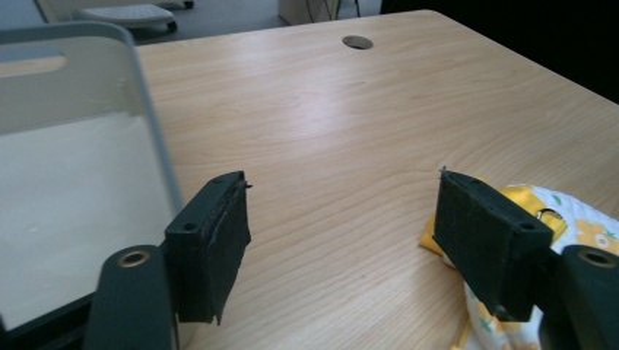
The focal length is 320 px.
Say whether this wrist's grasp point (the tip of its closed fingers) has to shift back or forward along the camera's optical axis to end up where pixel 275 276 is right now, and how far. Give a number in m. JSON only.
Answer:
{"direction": "forward", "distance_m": 0.106}

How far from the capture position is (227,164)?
0.940ft

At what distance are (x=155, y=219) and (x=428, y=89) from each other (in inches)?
14.01

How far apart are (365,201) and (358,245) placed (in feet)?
0.15

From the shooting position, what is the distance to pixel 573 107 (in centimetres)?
41.9

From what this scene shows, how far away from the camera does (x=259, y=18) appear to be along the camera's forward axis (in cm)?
180.8

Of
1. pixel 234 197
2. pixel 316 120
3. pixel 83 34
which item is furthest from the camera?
pixel 316 120

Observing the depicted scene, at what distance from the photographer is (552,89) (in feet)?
1.47

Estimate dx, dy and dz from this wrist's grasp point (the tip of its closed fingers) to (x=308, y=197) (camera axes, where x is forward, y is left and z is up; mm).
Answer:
(157, 10, -13)

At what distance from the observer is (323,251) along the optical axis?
23.5 centimetres

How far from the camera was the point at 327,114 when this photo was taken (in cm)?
35.2

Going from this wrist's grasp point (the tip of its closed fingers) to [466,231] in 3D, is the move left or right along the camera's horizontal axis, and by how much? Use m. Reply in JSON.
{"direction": "right", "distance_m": 0.032}

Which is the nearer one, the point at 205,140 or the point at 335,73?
the point at 205,140

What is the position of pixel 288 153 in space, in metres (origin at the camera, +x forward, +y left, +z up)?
(0.303, 0.019, 0.020)

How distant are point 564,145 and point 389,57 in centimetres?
24.7

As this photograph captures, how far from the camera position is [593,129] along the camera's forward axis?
1.275 feet

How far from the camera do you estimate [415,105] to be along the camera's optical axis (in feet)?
1.26

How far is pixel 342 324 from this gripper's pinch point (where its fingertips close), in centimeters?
12.6

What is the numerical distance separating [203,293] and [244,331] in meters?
0.14

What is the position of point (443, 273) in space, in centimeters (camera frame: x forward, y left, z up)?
(23.2, -10.0, -7.3)

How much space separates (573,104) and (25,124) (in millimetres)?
634

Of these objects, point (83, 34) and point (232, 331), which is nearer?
point (232, 331)

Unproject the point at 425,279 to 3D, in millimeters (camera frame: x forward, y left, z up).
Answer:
(228, -85, -76)

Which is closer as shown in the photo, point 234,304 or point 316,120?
point 234,304

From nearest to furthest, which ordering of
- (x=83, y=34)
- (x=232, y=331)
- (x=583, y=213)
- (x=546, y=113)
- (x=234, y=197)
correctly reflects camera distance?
(x=234, y=197), (x=232, y=331), (x=583, y=213), (x=83, y=34), (x=546, y=113)

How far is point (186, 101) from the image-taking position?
34.4cm

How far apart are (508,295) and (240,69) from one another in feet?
1.28
